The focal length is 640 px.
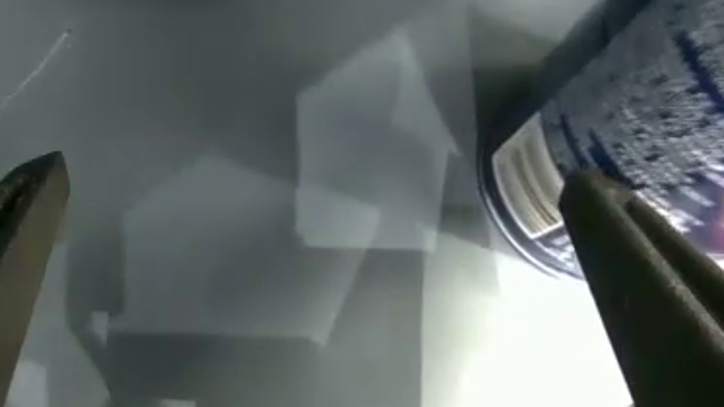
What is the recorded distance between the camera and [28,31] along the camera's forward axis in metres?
0.175

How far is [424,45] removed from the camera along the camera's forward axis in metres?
0.189

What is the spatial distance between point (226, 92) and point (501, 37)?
0.268ft

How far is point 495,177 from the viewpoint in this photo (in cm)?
18.1

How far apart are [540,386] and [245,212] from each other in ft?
0.303

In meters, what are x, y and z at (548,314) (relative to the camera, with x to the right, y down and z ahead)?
(0.050, 0.031, 0.183)

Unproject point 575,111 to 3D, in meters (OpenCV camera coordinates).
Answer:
(0.046, -0.020, 0.148)

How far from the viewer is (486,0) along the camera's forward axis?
0.641 ft

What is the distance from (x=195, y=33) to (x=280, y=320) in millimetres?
86

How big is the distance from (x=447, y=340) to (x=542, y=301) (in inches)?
1.16

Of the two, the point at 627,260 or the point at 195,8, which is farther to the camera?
the point at 195,8

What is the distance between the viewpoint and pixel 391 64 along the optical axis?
7.35 inches

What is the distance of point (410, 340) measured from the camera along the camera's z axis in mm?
173

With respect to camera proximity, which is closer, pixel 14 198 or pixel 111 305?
pixel 14 198

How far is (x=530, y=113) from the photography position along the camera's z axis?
16.8 centimetres

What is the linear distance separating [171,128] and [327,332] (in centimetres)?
7.1

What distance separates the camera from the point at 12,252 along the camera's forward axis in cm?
9.3

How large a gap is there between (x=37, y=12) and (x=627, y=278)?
0.550 ft

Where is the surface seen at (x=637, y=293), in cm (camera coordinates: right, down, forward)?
(4.3, 1.4, 10.8)

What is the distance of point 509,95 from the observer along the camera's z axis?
0.189m

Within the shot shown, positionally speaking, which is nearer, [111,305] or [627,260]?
[627,260]
